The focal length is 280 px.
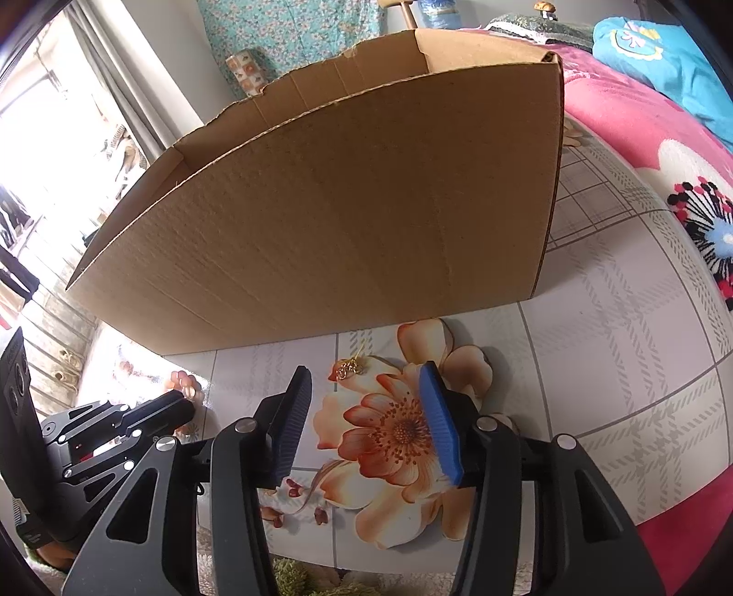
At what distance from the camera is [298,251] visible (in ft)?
0.309

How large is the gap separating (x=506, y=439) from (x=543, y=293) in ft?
0.285

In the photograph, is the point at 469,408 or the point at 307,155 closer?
the point at 307,155

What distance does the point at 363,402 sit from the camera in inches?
5.21

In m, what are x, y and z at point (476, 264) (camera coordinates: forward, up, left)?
(0.101, 0.015, -0.044)

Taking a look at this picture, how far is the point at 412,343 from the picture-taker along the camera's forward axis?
0.140 meters

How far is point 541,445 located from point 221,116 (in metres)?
0.351

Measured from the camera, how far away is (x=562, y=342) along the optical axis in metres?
0.108

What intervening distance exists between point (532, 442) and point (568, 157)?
0.199 meters

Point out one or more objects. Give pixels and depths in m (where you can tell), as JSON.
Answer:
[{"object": "pink bedspread", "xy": [642, 128]}, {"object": "box", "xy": [343, 206], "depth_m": 0.077}]

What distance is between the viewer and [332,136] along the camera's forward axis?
0.057 meters

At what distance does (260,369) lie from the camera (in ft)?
0.541

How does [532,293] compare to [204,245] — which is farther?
[532,293]

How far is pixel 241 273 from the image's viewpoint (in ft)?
0.343

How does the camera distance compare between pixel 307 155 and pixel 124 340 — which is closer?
pixel 307 155

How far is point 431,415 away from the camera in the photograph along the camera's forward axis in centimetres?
9.8

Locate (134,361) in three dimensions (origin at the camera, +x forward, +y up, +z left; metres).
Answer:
(0.226, -0.062, 0.247)

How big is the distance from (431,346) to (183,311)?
0.439 ft
